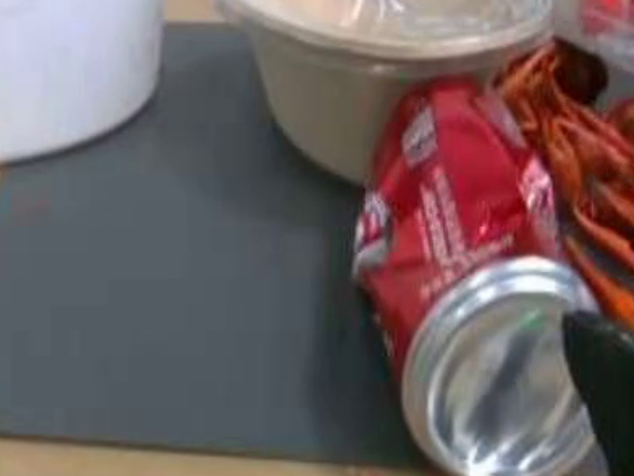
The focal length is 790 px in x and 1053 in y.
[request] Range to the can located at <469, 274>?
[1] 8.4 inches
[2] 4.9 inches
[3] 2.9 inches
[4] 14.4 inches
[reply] [1] 8.4 inches
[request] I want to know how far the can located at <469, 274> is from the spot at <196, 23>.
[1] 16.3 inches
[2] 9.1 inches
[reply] [1] 16.3 inches
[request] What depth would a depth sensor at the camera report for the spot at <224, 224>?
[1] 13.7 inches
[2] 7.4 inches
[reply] [1] 13.7 inches
